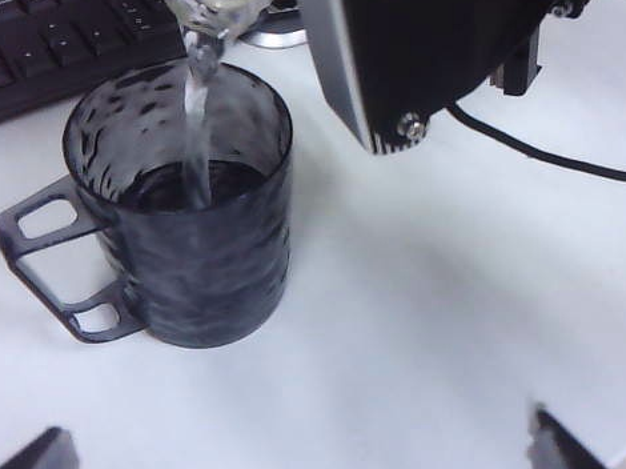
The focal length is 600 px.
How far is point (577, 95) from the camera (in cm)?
39.1
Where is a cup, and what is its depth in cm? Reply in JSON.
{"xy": [200, 273], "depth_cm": 21.6}
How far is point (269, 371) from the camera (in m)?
0.26
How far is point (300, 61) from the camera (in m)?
0.39
